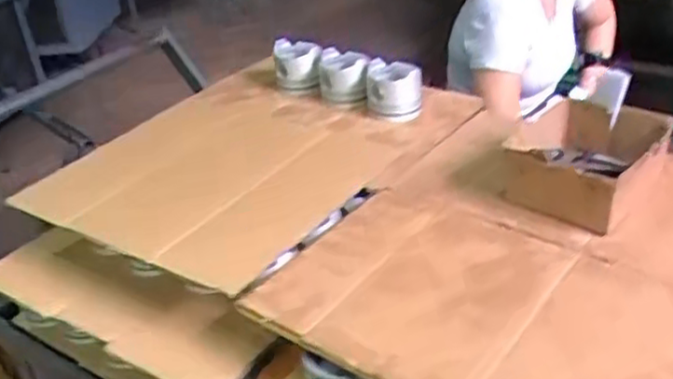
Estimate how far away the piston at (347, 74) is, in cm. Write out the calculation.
Opposite edges: (346, 52), (346, 103)
Actual span ≈ 9.3 cm
Span in pixels = 103 - 52 = 51 px
Focal length ≈ 700 px
Distance from the camera = focal length × actual span / span in pixels = 700 × 9.3 / 51 = 127.6 cm
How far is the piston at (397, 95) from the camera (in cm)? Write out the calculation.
Opposite edges: (395, 61), (394, 122)
Actual span ≈ 10.3 cm
Span in pixels = √((395 - 394)² + (122 - 61)²) = 61 px
Distance from the camera = focal length × actual span / span in pixels = 700 × 10.3 / 61 = 118.2 cm
